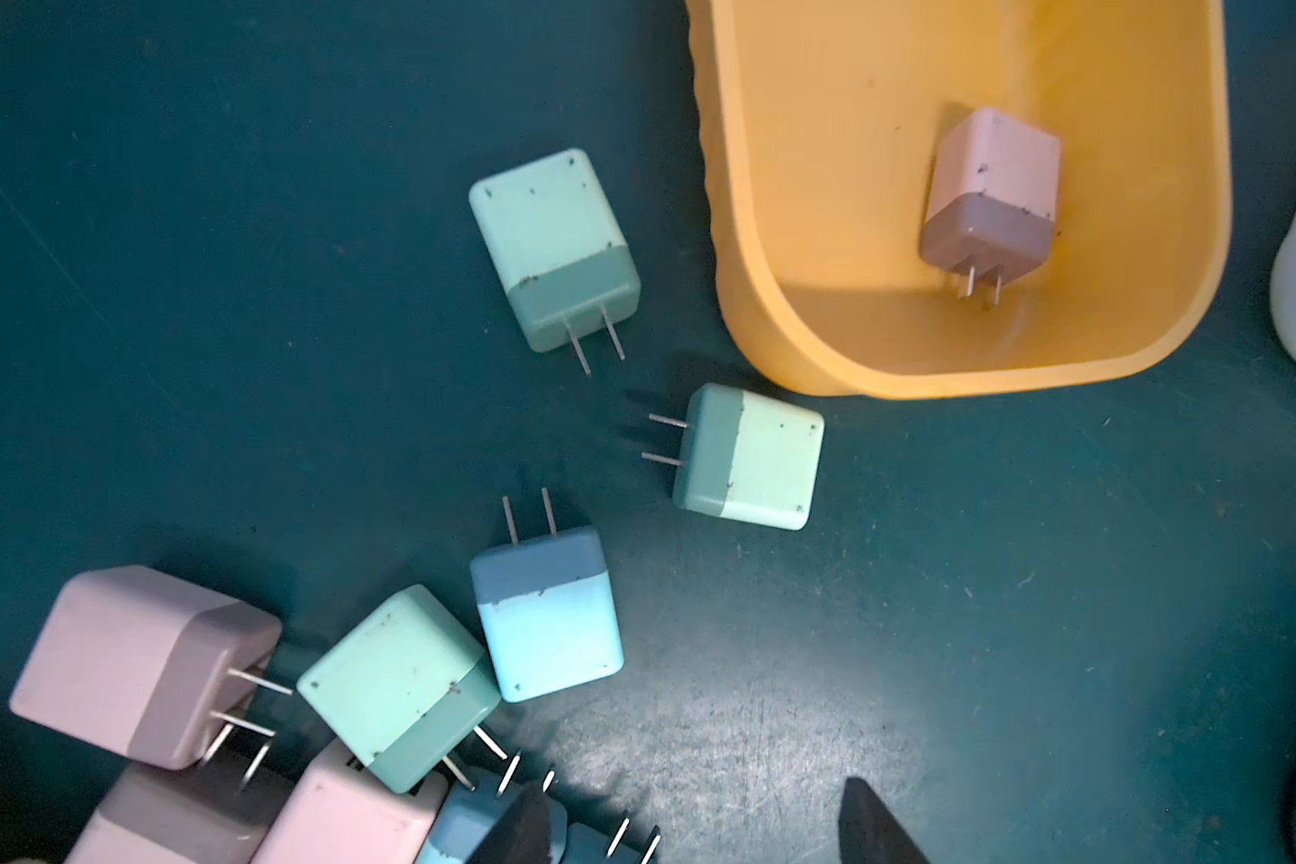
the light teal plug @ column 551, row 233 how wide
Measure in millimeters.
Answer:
40 mm
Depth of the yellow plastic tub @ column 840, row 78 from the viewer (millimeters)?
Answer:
201 mm
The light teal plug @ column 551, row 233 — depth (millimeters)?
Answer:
161 mm
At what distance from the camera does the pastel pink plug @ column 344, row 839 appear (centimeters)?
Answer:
15.7 cm
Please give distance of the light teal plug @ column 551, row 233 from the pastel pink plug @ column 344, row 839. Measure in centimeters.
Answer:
18.4 cm
